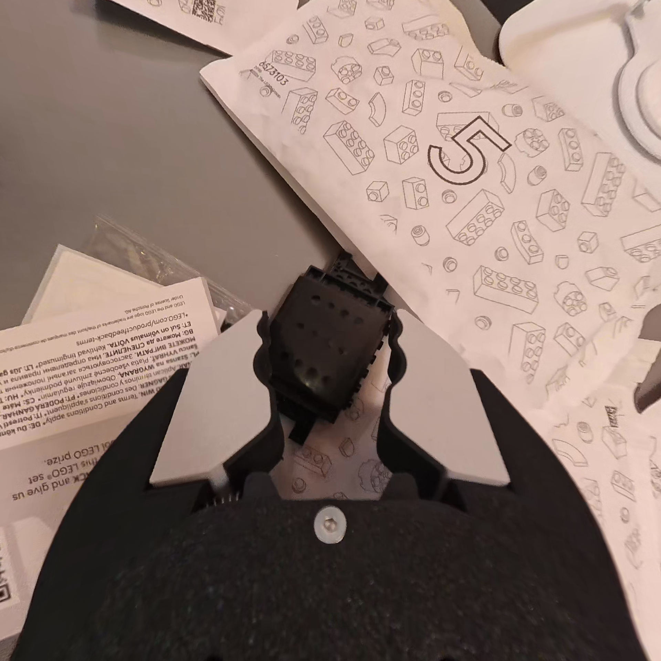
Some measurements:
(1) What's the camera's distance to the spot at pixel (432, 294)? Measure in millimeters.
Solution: 133 mm
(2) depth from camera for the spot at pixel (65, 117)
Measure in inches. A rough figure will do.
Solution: 6 in
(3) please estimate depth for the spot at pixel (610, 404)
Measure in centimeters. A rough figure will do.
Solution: 15 cm
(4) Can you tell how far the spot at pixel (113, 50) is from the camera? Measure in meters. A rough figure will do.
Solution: 0.15 m
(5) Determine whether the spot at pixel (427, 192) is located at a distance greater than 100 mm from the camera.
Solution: yes
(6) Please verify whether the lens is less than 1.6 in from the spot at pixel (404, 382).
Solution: no
